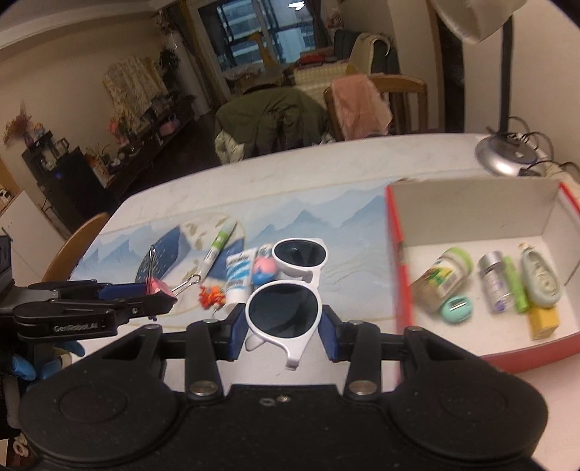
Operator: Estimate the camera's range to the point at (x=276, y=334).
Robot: The estimated depth of the point at (x=276, y=334) from the camera is 0.126 m.
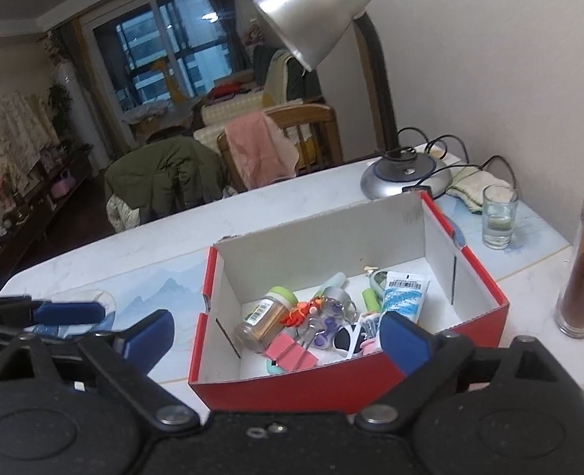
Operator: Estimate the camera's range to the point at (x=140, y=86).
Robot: The estimated depth of the point at (x=140, y=86) from the camera is 4.464 m.
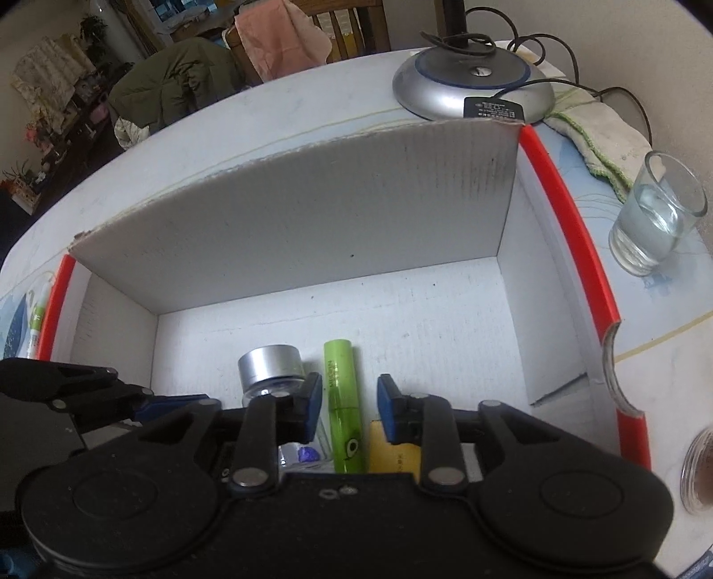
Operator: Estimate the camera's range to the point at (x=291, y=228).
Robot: The estimated depth of the point at (x=291, y=228) from the camera is 0.178 m.
